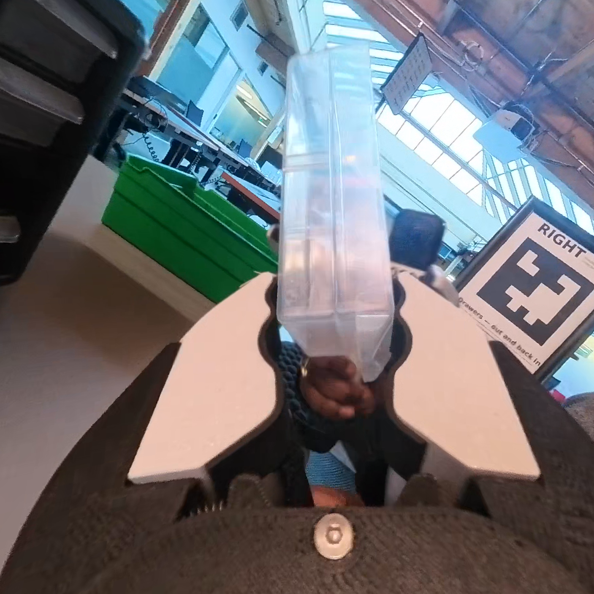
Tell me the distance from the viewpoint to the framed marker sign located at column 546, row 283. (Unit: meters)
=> 0.588 meters.
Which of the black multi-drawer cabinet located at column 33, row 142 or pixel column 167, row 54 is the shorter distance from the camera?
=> The black multi-drawer cabinet located at column 33, row 142.
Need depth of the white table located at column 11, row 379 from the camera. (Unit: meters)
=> 0.227 meters.
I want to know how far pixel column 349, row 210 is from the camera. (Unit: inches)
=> 4.7 inches.
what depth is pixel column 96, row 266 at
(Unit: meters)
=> 0.398 meters.
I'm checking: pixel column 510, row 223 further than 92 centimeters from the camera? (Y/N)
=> N.
